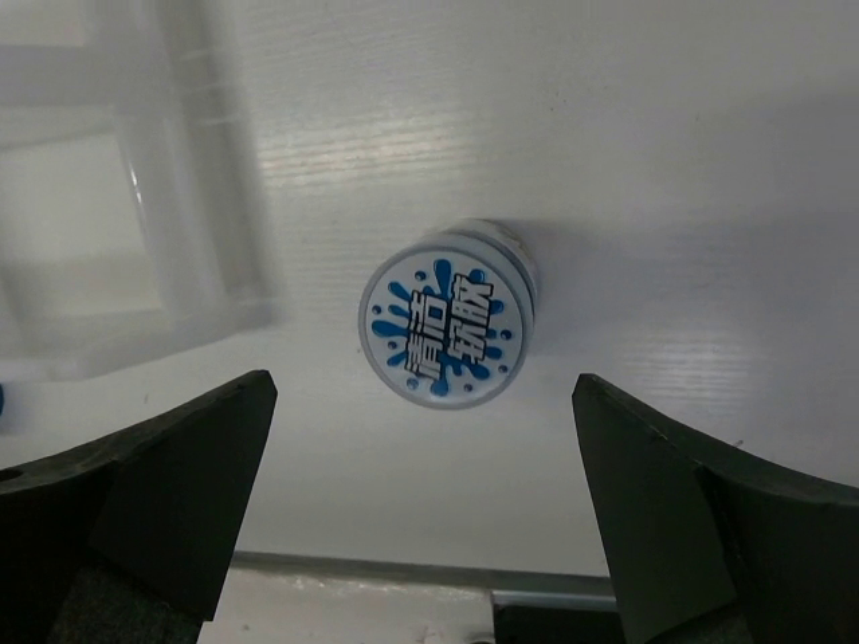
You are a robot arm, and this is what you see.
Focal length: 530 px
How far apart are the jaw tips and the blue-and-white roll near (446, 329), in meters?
Distance from the claw tips to the blue-and-white roll near (446, 329) is estimated at 0.042 m.
